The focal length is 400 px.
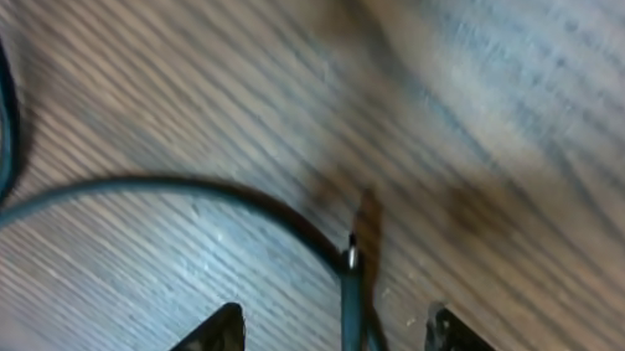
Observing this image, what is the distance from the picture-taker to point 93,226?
0.13 metres

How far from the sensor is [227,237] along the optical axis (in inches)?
4.90

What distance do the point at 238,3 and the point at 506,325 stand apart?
12.0cm

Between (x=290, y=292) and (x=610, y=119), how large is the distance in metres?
0.10

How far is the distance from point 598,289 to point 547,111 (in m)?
0.06

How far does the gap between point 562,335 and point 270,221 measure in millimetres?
95

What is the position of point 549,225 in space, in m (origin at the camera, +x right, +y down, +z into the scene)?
(0.066, 0.014, 0.108)

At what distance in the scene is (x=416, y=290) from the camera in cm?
12.0

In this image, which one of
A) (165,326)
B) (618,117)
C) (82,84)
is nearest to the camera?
(618,117)

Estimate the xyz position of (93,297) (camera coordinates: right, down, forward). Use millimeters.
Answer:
(-74, 41, 139)

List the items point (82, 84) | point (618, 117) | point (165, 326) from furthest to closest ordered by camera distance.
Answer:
point (165, 326)
point (82, 84)
point (618, 117)

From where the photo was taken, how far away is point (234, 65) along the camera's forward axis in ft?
0.36

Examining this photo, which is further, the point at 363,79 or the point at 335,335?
the point at 335,335

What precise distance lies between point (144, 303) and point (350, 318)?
69mm

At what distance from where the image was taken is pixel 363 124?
108mm

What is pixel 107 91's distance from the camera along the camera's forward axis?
0.384ft

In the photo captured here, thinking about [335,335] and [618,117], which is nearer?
[618,117]

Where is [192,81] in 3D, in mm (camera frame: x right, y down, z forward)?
(-32, -26, 112)

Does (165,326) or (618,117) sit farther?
(165,326)

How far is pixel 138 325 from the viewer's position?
140 millimetres

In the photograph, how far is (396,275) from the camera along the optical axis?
0.12 meters

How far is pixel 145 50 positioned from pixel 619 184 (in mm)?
132

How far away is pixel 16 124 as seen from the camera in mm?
124
